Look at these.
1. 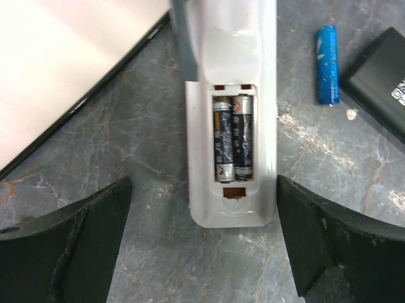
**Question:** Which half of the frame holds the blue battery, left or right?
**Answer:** right

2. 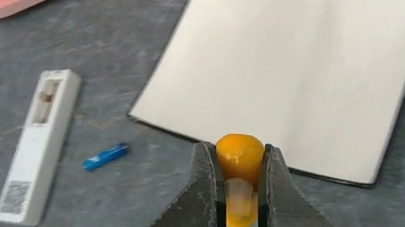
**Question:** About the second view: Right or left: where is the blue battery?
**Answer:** left

